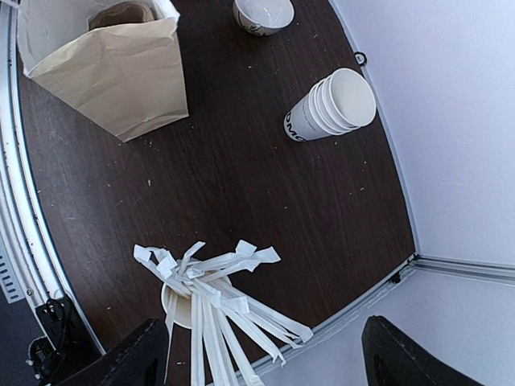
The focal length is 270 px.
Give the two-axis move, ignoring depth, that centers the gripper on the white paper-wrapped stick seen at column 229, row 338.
Centering the claw on the white paper-wrapped stick seen at column 229, row 338 means moving it 3.7 centimetres left and 16.7 centimetres down.
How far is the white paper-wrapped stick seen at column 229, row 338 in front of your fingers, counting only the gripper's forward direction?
Only counting the approach direction, the white paper-wrapped stick seen at column 229, row 338 is forward of the fingertip plane by 11.8 centimetres.
